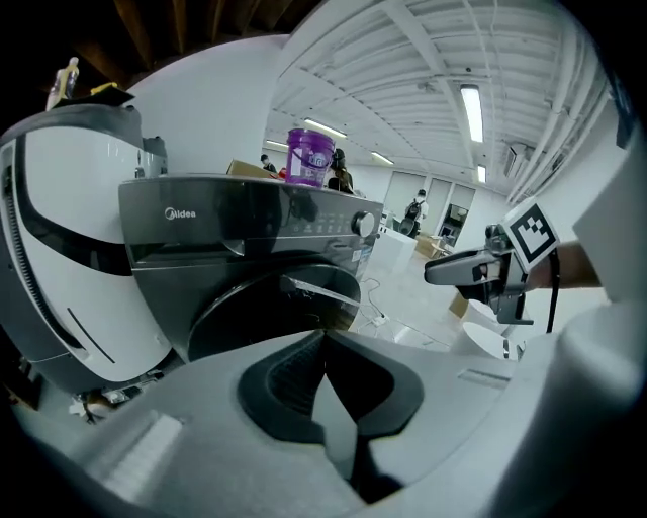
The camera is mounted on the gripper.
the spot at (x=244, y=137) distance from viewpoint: 1.2 m.
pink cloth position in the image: Can't see any pink cloth.
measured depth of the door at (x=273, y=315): 0.3 m.
